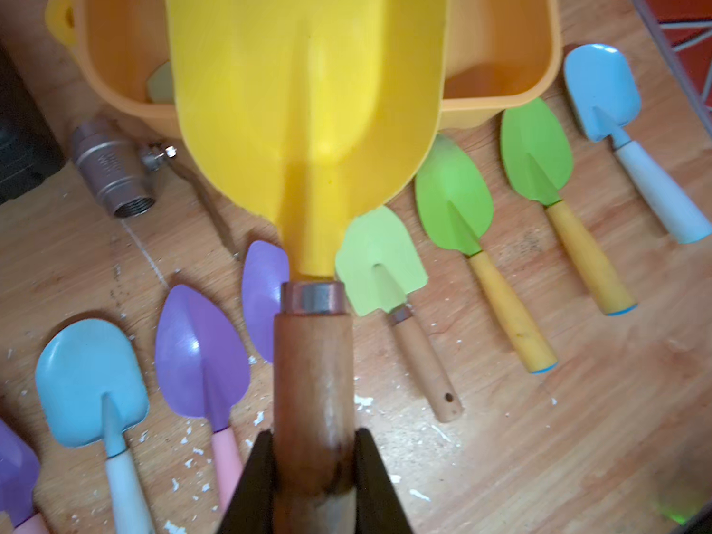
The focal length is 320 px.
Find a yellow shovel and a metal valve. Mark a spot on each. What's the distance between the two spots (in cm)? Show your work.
Yellow shovel: pixel (305, 89), depth: about 9.4 cm
Metal valve: pixel (112, 167), depth: about 23.4 cm
Offset in the image plane: about 14.6 cm
Depth offset = 23.4 - 9.4 = 14.0 cm
Total distance = sqrt(offset in the image plane^2 + depth offset^2) = sqrt(14.6^2 + 14.0^2) = 20.2 cm
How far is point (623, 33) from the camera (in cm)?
34.2
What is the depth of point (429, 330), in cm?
29.0
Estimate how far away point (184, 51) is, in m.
0.088
